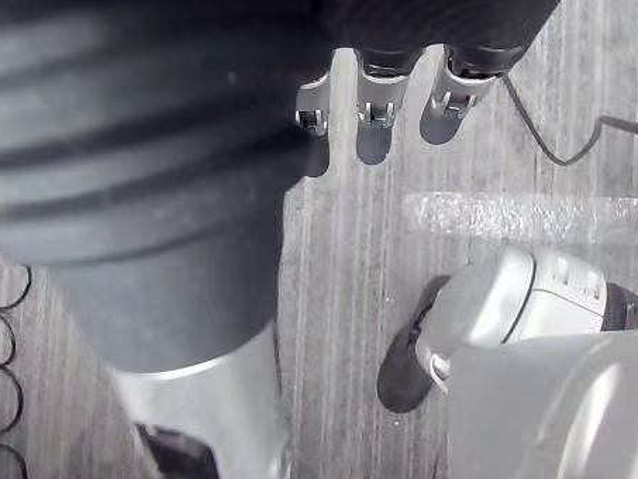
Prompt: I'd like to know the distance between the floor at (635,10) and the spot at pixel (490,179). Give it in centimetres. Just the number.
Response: 25.3

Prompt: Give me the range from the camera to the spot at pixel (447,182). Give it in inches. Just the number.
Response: 22.3

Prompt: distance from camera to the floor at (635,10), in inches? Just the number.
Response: 21.1

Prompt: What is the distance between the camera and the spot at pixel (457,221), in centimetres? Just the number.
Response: 56.5

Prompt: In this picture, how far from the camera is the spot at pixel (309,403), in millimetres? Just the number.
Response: 594

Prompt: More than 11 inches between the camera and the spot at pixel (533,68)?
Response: Yes

